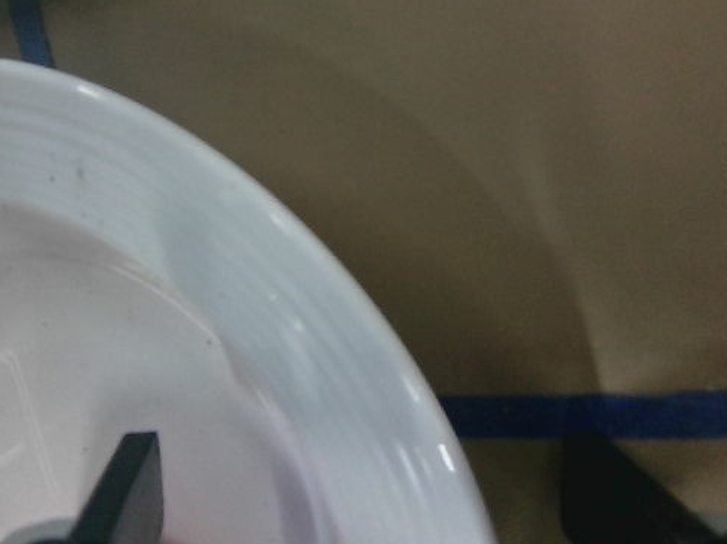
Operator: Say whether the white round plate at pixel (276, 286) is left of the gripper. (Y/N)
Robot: Y
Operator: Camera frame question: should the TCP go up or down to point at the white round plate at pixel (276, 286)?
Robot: up
